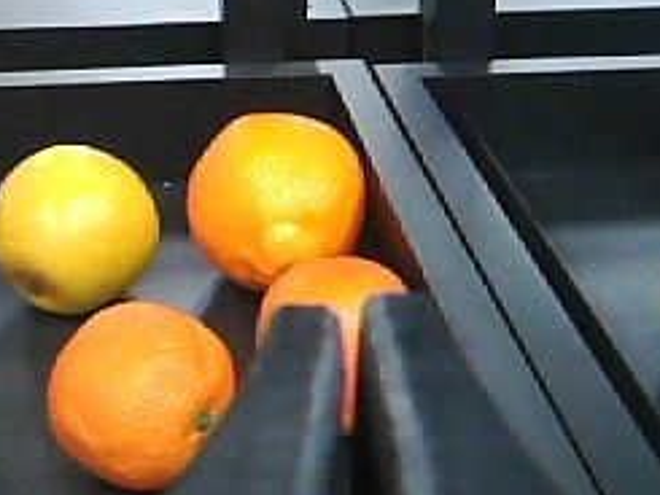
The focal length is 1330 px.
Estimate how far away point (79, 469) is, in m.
0.554
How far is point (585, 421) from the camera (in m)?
0.487
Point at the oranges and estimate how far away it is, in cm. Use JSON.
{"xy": [276, 197], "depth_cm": 65.7}
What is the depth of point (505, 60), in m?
0.928
